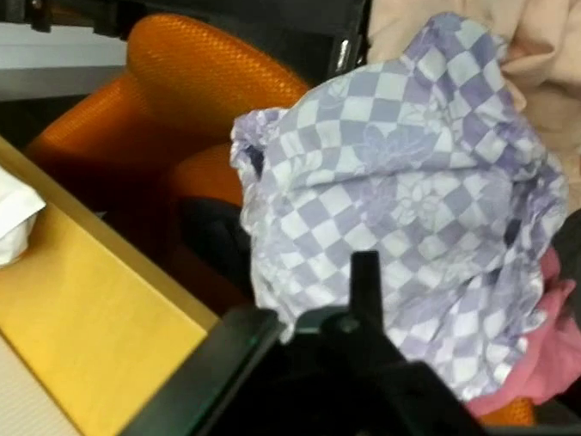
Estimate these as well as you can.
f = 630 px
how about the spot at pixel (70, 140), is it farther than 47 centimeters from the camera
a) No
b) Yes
b) Yes
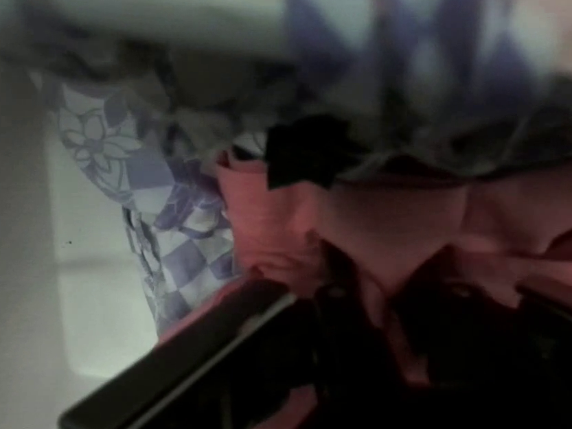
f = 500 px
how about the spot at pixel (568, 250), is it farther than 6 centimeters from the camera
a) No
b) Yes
b) Yes
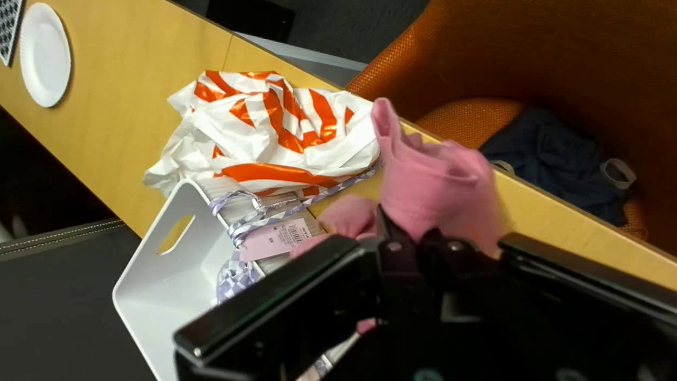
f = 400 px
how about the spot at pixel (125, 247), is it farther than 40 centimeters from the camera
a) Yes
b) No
a) Yes
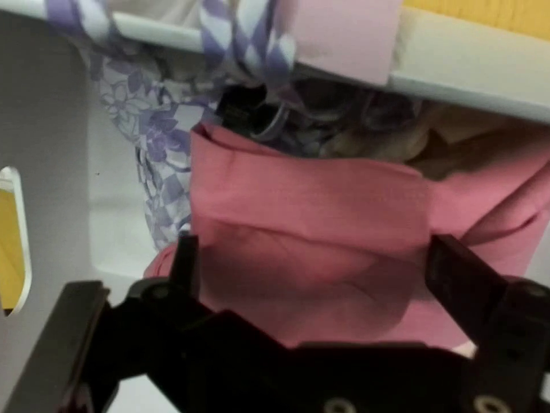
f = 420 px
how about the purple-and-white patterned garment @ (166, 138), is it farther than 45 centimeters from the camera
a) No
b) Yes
a) No
